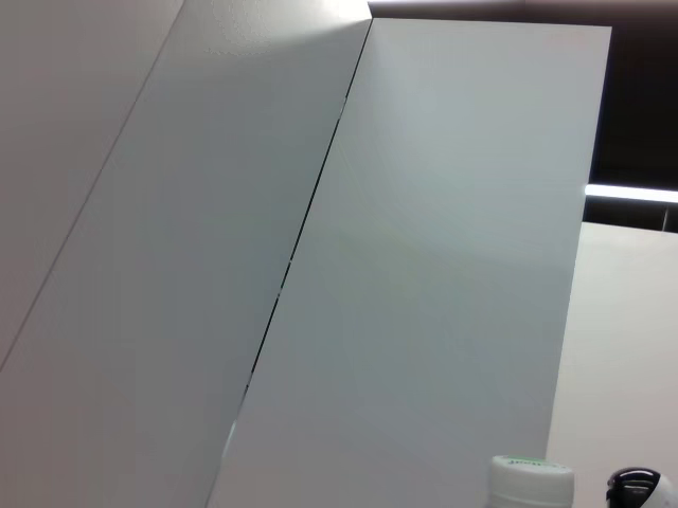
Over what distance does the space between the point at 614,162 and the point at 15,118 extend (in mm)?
4343

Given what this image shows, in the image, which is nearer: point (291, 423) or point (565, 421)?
point (291, 423)

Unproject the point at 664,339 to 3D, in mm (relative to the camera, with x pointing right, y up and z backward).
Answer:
(1485, -370, -2908)

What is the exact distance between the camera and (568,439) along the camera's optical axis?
9.006 ft

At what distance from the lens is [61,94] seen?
561mm

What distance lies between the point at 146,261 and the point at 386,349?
361mm

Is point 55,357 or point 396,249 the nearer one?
point 55,357

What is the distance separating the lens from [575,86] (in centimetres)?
102.5

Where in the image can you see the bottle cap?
(531, 482)

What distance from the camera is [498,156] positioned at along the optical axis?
0.997m

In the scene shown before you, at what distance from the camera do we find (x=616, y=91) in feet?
12.268

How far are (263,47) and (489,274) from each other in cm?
43.9

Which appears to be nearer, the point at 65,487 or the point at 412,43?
the point at 65,487

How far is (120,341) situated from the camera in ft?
2.177

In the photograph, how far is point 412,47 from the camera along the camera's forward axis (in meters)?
1.139

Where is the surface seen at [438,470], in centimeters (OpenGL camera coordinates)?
(13.1, -26.6, -80.4)

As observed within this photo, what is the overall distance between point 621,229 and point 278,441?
3048mm

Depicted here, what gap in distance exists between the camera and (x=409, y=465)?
81.3 cm
